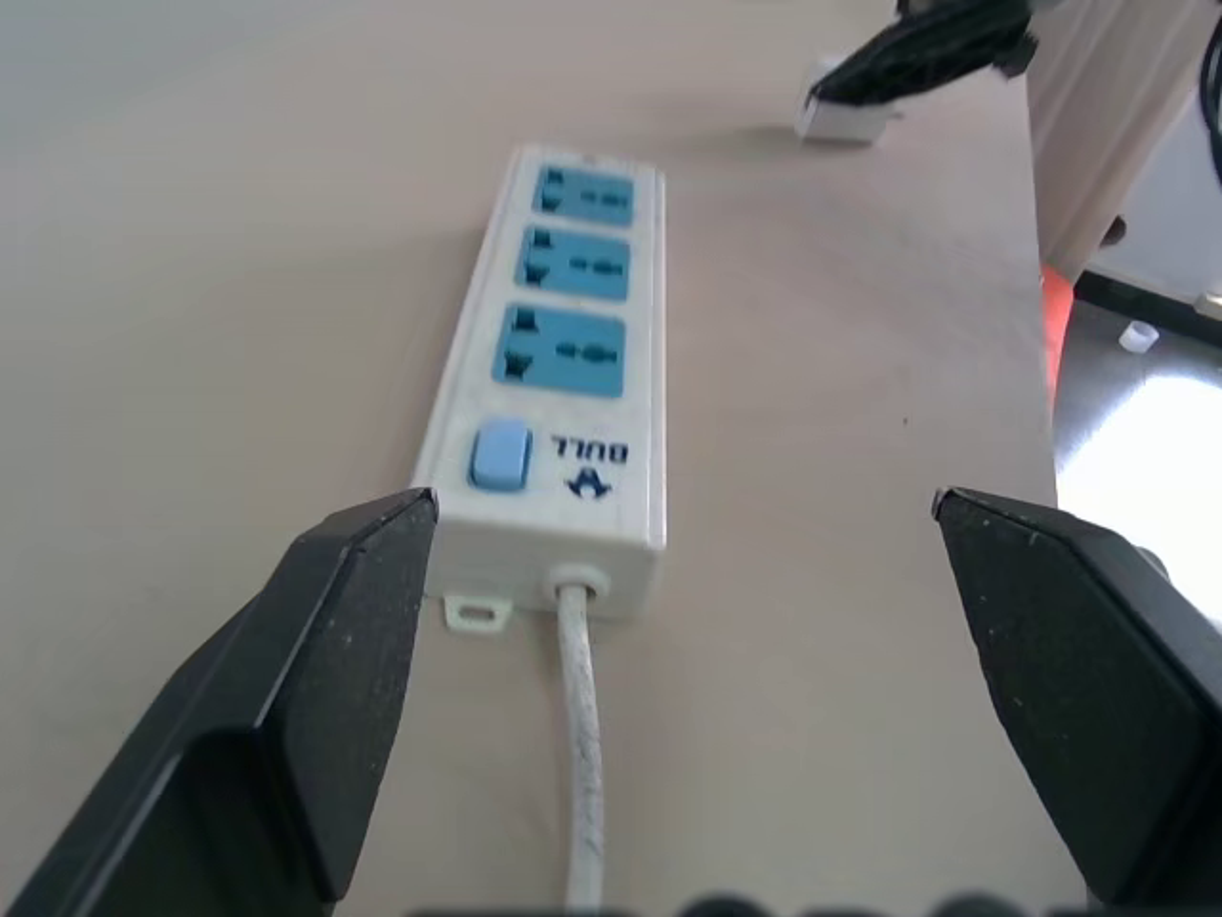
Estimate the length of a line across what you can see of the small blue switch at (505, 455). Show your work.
True size ≈ 1.2 cm
Opposite edges: (473, 451), (529, 458)
Size in the image = √((529 − 473)² + (458 − 451)²) = 56 px
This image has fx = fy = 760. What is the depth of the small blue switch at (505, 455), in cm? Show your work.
Depth = focal length × true size ÷ size in the image = 760 × 1.2 ÷ 56 = 16.3 cm
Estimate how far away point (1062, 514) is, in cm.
8.4
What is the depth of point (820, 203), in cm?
33.7
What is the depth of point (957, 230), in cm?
33.8
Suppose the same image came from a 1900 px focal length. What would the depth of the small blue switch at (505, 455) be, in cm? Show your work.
Depth = focal length × true size ÷ size in the image = 1900 × 1.2 ÷ 56 = 40.7 cm
